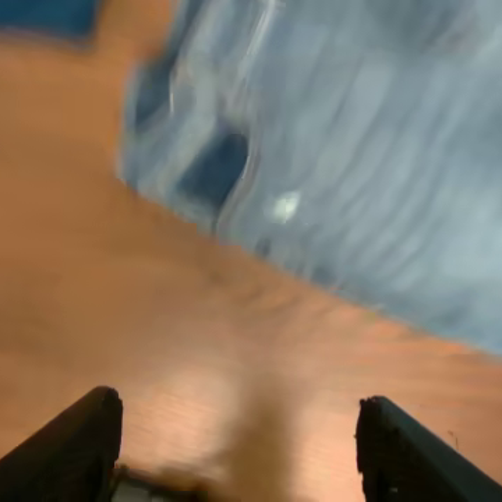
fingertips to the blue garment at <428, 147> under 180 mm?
no
